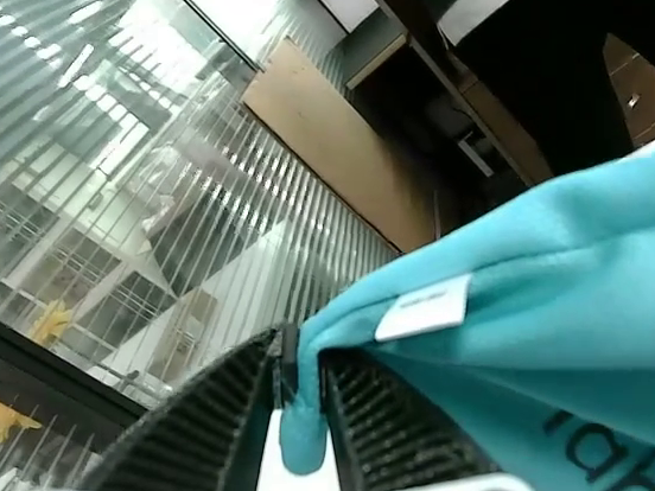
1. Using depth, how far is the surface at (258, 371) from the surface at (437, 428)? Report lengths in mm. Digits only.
38
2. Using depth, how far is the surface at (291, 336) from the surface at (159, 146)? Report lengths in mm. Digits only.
1118
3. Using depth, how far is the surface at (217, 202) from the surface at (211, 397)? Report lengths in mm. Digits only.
1139
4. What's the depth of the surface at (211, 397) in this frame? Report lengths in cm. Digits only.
10.0
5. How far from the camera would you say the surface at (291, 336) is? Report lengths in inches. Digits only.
4.9
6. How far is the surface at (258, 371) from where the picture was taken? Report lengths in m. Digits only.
0.110
